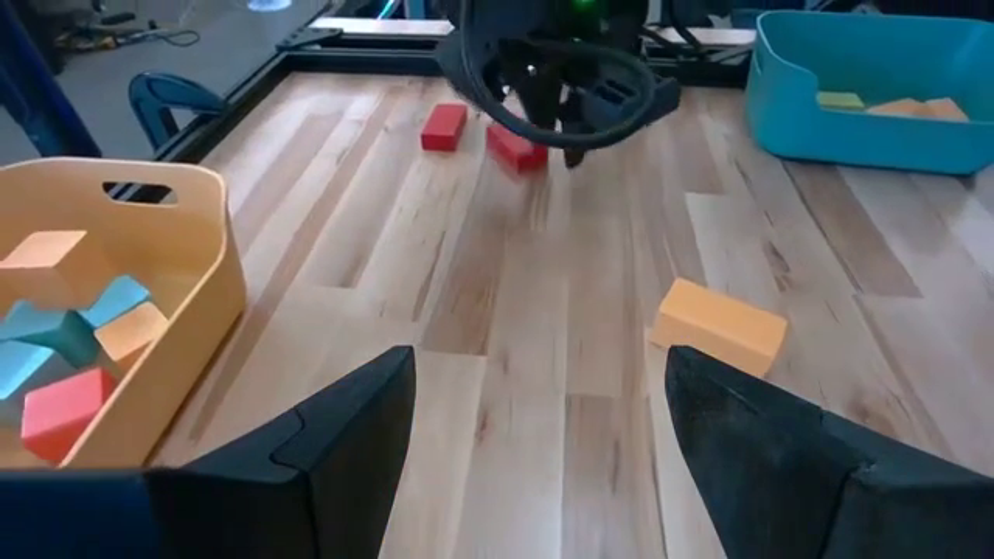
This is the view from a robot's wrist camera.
What sign is the blue block located at (126, 294)'s horizontal offset from centre if rightward counts as positive, positive or negative?
[1] positive
[2] negative
-> [2] negative
Which appears later when sweeping across the photo from right to left, the small yellow-orange cube located at (56, 270) or the orange block located at (705, 320)?
[1] the orange block
[2] the small yellow-orange cube
-> [2] the small yellow-orange cube
To move the view from the orange block located at (705, 320) over to the blue block located at (126, 294), should the frame pan left or right?
[1] left
[2] right
-> [1] left
